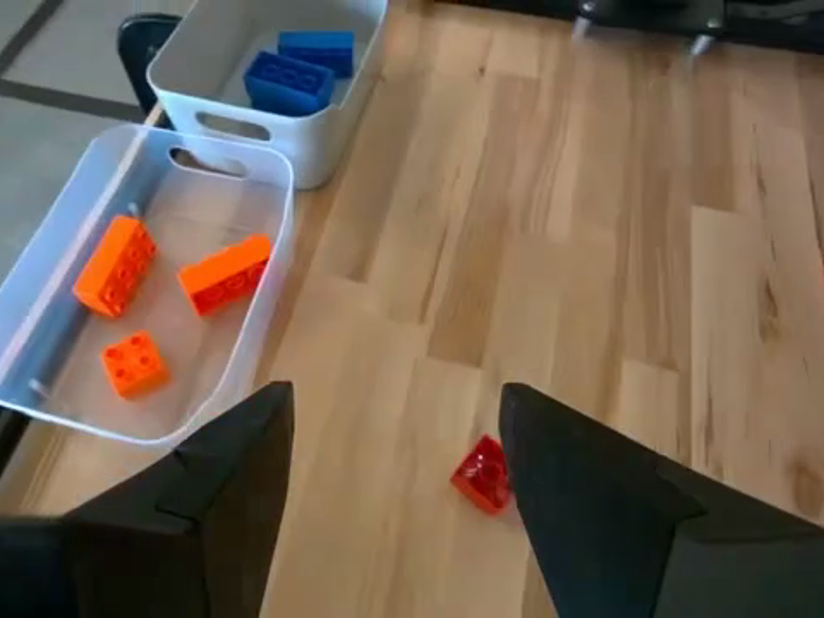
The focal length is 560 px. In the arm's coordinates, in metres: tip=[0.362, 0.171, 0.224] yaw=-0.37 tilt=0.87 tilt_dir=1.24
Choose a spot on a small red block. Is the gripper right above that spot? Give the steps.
Small red block: at (479, 478)
Where the gripper would land: (396, 555)
Gap right in the image ≈ 0.048 m
Gap up in the image ≈ 0.039 m
Image right, in the arm's axes = (cos(yaw), sin(yaw)) = (cos(-0.37), sin(-0.37)) = (0.932, -0.362)
Image up, in the arm's axes = (-sin(yaw), cos(yaw)) = (0.362, 0.932)
Move = gap right * image right + gap up * image up = 0.048 * (0.932, -0.362) + 0.039 * (0.362, 0.932) = (0.059, 0.019) m
New position = tip + move = (0.362, 0.171) + (0.059, 0.019) = (0.421, 0.190) m
Length of the move = sqrt(0.059^2 + 0.019^2) = 0.062 m
Lined up (within 0.02 m)? 0.062 >= 0.02, so no
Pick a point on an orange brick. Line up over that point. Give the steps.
Orange brick: at (121, 260)
Where the gripper would land: (396, 555)
Gap right in the image ≈ -0.180 m
Gap up in the image ≈ 0.182 m
Image right, in the arm's axes = (cos(yaw), sin(yaw)) = (cos(-0.37), sin(-0.37)) = (0.932, -0.362)
Image up, in the arm's axes = (-sin(yaw), cos(yaw)) = (0.362, 0.932)
Move = gap right * image right + gap up * image up = -0.180 * (0.932, -0.362) + 0.182 * (0.362, 0.932) = (-0.102, 0.235) m
New position = tip + move = (0.362, 0.171) + (-0.102, 0.235) = (0.260, 0.406) m
Length of the move = sqrt((-0.102)^2 + 0.235^2) = 0.256 m
Lined up before moving (within 0.02 m)? 0.256 >= 0.02, so no
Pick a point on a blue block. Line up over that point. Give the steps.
Blue block: at (289, 84)
Where the gripper would land: (396, 555)
Gap right in the image ≈ -0.072 m
Gap up in the image ≈ 0.335 m
Image right, in the arm's axes = (cos(yaw), sin(yaw)) = (cos(-0.37), sin(-0.37)) = (0.932, -0.362)
Image up, in the arm's axes = (-sin(yaw), cos(yaw)) = (0.362, 0.932)
Move = gap right * image right + gap up * image up = -0.072 * (0.932, -0.362) + 0.335 * (0.362, 0.932) = (0.054, 0.338) m
New position = tip + move = (0.362, 0.171) + (0.054, 0.338) = (0.416, 0.509) m
Length of the move = sqrt(0.054^2 + 0.338^2) = 0.342 m
Lined up before moving (within 0.02 m)? 0.342 >= 0.02, so no
